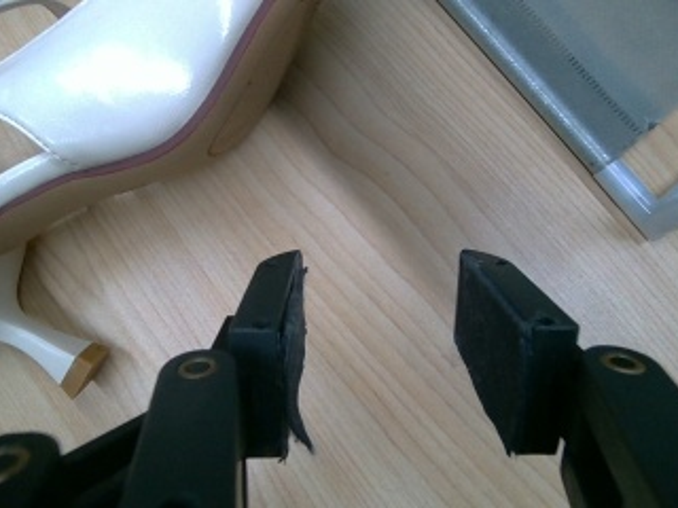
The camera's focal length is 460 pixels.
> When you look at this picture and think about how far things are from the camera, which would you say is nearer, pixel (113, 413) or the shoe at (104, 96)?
shoe at (104, 96)
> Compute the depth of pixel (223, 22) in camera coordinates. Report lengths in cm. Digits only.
11.8
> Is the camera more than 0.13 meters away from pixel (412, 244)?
yes
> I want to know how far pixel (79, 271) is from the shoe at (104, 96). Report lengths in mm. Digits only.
87
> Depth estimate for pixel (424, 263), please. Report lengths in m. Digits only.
0.183
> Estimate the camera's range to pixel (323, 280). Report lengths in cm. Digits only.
18.1
